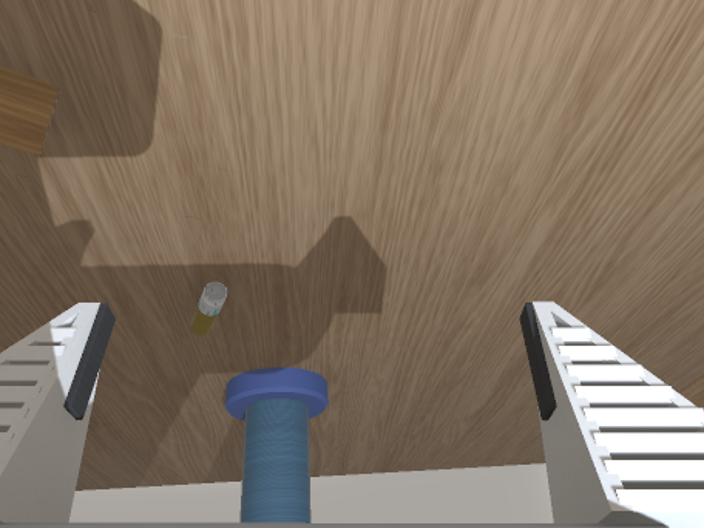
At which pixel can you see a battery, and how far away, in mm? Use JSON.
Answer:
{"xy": [209, 308], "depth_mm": 355}

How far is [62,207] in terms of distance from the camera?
0.29 metres

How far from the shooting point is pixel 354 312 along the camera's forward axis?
40.3 cm

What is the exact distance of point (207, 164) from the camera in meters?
0.27

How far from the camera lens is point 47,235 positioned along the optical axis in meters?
0.30

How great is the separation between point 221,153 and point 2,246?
0.14 m

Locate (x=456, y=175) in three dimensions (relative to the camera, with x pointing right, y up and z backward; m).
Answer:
(0.053, 0.045, -0.285)

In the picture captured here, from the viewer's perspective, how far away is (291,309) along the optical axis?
0.39m

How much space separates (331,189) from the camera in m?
0.29

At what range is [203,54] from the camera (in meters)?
0.21

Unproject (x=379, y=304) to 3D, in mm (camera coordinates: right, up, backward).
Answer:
(19, -28, -396)

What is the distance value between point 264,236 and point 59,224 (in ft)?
0.35

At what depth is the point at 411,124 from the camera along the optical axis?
0.25m
